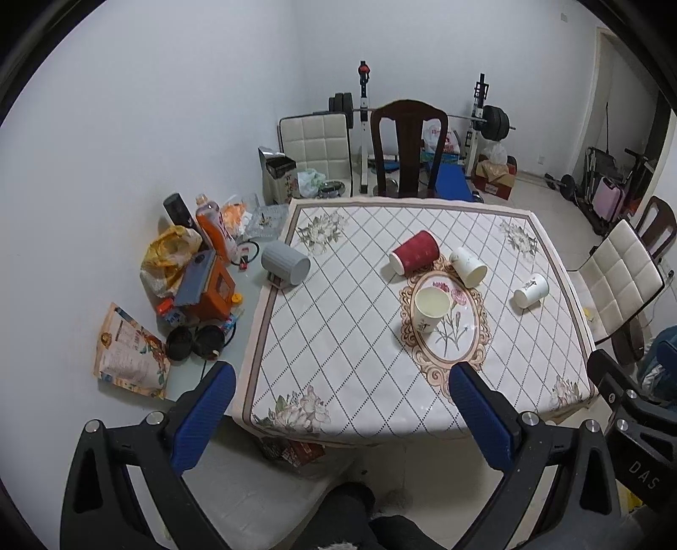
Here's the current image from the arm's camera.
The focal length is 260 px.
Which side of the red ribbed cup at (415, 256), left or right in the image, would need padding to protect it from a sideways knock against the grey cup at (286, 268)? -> left
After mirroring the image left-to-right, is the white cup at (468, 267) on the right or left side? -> left
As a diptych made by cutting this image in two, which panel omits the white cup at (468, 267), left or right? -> left
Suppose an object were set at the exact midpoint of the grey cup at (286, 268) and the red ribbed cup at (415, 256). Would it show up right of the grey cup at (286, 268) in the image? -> yes
